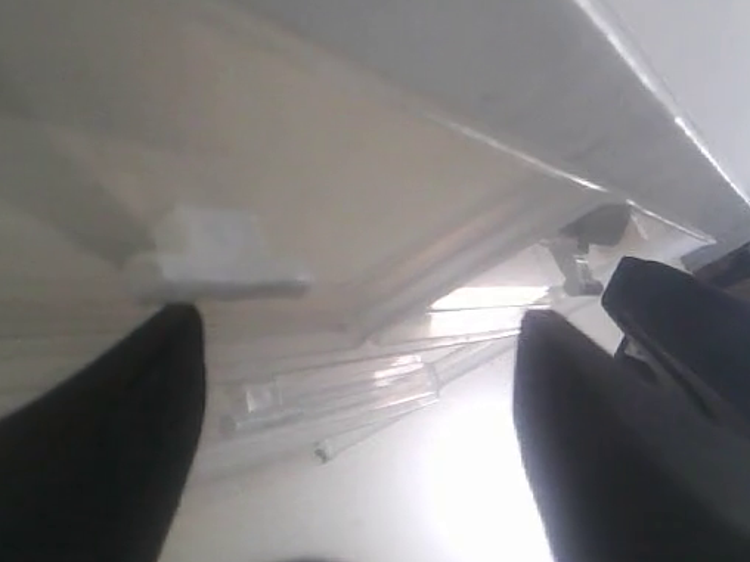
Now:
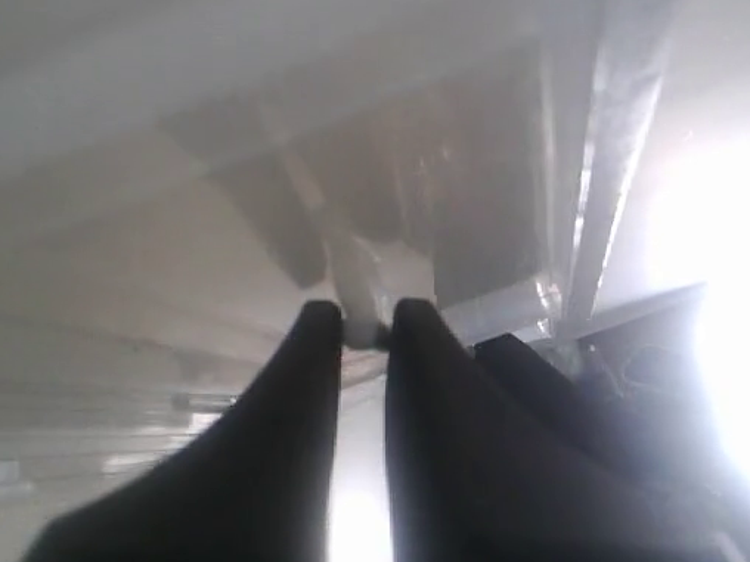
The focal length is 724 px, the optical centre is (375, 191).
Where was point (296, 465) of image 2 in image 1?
on the gripper
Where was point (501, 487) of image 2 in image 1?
on the gripper
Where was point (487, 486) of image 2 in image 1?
on the gripper
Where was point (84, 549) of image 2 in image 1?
on the gripper
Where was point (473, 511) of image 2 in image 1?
on the gripper
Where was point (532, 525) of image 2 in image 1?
on the gripper
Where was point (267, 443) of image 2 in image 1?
on the gripper
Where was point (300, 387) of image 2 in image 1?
on the gripper
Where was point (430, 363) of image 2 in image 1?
on the gripper
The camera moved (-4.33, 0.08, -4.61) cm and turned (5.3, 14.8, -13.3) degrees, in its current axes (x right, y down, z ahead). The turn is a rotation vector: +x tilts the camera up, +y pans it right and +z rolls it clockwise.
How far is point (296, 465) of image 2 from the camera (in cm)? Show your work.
In image 1: it moves with the camera, so can't triangulate
Depth by eye ≈ 6.9 cm
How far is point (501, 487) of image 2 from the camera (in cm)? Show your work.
In image 1: it moves with the camera, so can't triangulate
Depth by eye ≈ 6.5 cm
